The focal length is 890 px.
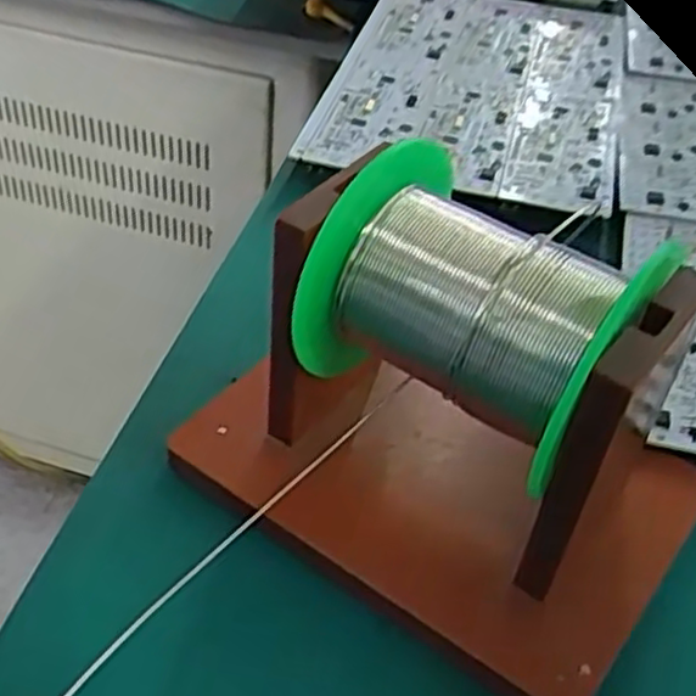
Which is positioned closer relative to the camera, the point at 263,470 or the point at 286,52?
the point at 263,470

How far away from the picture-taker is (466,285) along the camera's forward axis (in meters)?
0.22

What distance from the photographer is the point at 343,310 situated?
23.5 cm

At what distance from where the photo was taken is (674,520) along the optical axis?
0.867ft

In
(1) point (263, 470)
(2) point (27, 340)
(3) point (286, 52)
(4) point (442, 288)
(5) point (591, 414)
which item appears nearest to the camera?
(5) point (591, 414)

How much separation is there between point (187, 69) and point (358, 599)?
0.54 m

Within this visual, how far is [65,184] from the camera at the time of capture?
2.608 feet

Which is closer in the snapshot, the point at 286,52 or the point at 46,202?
the point at 286,52

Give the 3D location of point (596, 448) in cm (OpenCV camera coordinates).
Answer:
(5.7, 2.3, 20.6)

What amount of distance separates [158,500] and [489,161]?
0.700 feet

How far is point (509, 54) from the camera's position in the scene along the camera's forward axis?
17.93 inches

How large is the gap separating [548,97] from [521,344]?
249 mm

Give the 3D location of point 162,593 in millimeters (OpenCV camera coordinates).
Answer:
(-51, 67, 240)

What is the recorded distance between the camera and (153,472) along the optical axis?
26.7 cm

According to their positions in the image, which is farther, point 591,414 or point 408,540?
point 408,540

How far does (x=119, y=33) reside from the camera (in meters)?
0.66

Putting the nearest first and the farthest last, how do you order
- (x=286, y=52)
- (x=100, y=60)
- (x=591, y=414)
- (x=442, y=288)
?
(x=591, y=414), (x=442, y=288), (x=286, y=52), (x=100, y=60)

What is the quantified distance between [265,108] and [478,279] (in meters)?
0.52

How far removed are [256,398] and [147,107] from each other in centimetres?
49.7

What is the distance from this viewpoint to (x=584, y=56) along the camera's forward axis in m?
0.46

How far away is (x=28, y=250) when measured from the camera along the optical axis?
867mm

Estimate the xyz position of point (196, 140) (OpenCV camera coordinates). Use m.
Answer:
(-0.122, -0.166, 0.719)
